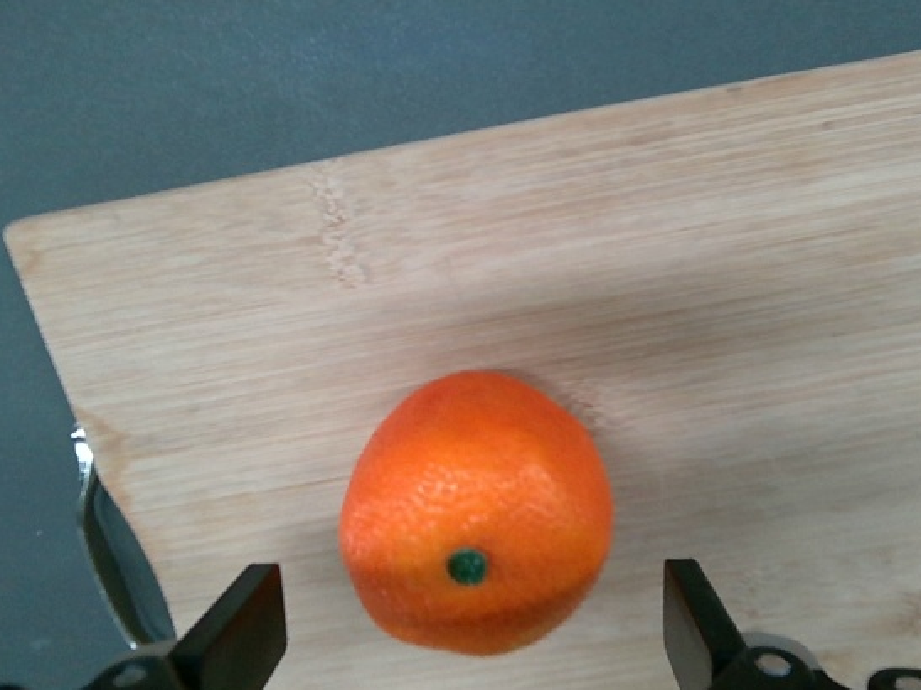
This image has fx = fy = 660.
What's the orange's width, in cm? Number only. 6.6
please estimate depth for the orange
In cm, please. Number only. 14.8
What's the camera depth reading for the wooden cutting board, in cm? Number only. 18.5
